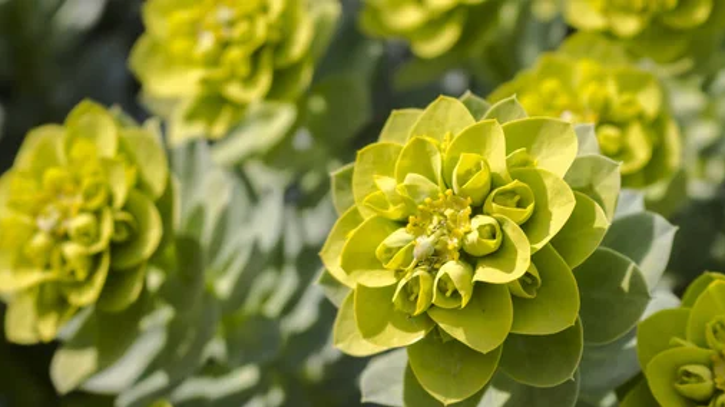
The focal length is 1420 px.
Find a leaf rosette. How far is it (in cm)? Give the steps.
Location: (479, 250)
Endpoints: (338, 221), (645, 284)
Apparent size = sqrt((645 - 338)**2 + (284 - 221)**2) = 313 px
Actual size ~ 6.0 cm
Depth = focal length * actual size / apparent size = 1420 * 6.0 / 313 = 27.2 cm
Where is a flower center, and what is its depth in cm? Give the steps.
Location: (440, 228)
Endpoints: (424, 267), (454, 194)
Apparent size = sqrt((454 - 424)**2 + (267 - 194)**2) = 79 px
Actual size ~ 1.5 cm
Depth = focal length * actual size / apparent size = 1420 * 1.5 / 79 = 27.0 cm
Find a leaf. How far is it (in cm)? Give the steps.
Location: (111, 350)
Endpoints: (53, 381), (169, 317)
Apparent size = sqrt((169 - 53)**2 + (381 - 317)**2) = 132 px
Actual size ~ 3.2 cm
Depth = focal length * actual size / apparent size = 1420 * 3.2 / 132 = 34.4 cm
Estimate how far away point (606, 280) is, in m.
0.28
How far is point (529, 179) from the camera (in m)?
0.27
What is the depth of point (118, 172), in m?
0.33
